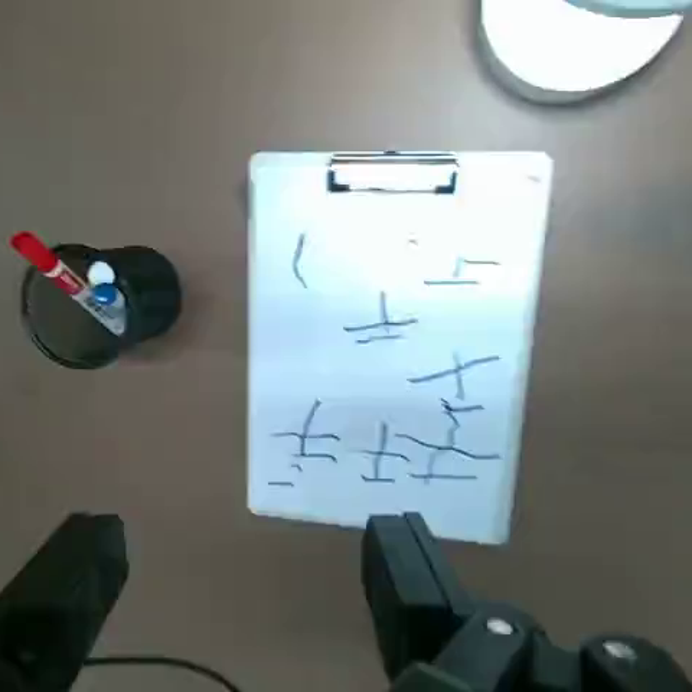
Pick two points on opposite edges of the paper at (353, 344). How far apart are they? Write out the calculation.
True size ≈ 22.2 cm
Edges: (250, 342), (530, 348)
Apparent size = √((530 − 250)² + (348 − 342)²) = 280 px
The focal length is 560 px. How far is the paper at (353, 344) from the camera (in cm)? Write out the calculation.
Depth = focal length × true size ÷ apparent size = 560 × 22.2 ÷ 280 = 44.4 cm
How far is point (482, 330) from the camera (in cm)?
43.0
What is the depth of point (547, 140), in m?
0.40
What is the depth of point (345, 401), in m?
0.47
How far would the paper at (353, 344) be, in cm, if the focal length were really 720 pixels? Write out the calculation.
Depth = focal length × true size ÷ apparent size = 720 × 22.2 ÷ 280 = 57.1 cm
